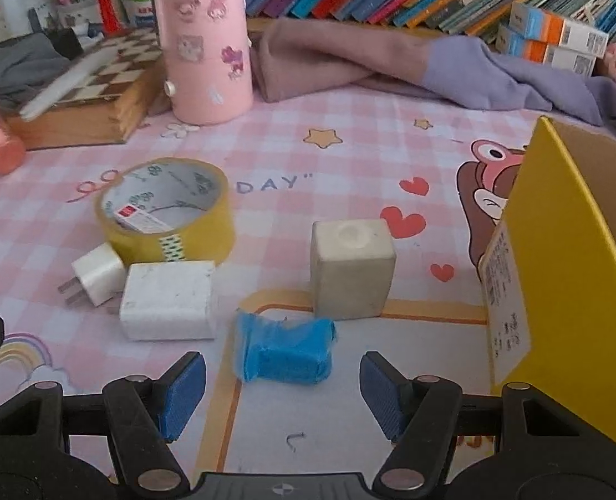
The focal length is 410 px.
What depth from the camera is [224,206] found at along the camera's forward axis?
0.828ft

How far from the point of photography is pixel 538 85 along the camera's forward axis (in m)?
0.434

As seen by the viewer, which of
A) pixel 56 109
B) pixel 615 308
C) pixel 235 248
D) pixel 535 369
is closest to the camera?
pixel 615 308

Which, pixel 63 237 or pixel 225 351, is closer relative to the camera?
pixel 225 351

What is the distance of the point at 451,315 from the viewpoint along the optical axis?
239 mm

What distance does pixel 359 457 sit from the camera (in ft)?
0.592

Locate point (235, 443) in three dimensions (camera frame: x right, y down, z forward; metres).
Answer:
(-0.034, 0.094, 0.184)

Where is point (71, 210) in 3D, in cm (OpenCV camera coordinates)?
(-19.4, -3.4, 30.2)

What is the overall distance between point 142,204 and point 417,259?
0.199 m

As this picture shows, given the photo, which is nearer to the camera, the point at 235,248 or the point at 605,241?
the point at 605,241

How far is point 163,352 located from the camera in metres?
0.217

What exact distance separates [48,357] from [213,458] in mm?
121

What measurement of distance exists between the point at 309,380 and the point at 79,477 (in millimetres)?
157

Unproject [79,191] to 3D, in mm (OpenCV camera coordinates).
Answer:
(-197, -52, 318)

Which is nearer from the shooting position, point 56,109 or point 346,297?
point 346,297

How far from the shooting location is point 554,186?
0.163 metres

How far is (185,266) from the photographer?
22.7 centimetres

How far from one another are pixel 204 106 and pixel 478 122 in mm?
288

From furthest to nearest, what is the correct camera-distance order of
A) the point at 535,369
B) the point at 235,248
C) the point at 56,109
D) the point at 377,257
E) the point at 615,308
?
the point at 56,109 > the point at 235,248 > the point at 377,257 > the point at 535,369 > the point at 615,308

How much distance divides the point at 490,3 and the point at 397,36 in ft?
0.643

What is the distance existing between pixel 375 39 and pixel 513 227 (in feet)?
1.019

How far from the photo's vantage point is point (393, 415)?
9.3 centimetres

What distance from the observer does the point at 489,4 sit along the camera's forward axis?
0.470 metres
